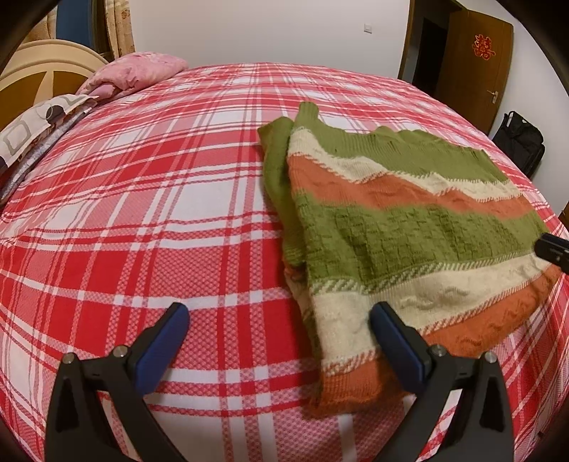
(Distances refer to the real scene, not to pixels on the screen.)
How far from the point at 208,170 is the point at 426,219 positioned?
0.19 metres

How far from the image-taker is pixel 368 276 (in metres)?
0.11

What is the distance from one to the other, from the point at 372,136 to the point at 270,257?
0.23 meters

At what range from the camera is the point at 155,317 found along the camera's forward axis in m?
0.10

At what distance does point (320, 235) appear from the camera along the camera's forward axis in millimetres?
100

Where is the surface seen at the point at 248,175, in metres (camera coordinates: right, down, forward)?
(-0.025, -0.057, 0.178)

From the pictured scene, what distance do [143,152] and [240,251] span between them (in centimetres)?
19.9

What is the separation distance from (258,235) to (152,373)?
99 mm

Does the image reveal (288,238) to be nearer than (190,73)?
Yes

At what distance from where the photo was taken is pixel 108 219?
0.471 feet

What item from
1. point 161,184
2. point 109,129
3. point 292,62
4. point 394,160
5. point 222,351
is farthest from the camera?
point 292,62

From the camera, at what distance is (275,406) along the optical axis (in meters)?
0.08

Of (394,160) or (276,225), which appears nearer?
(276,225)

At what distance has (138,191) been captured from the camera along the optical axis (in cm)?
16.5

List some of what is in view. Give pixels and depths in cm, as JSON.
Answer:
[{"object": "plaid bedspread", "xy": [142, 198], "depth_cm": 15.9}, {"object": "striped sweater", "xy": [402, 227], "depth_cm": 11.7}]

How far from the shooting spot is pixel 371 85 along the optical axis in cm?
57.9

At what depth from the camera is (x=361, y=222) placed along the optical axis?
0.11 m

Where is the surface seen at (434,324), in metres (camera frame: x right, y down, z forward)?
(0.091, 0.048, 0.095)
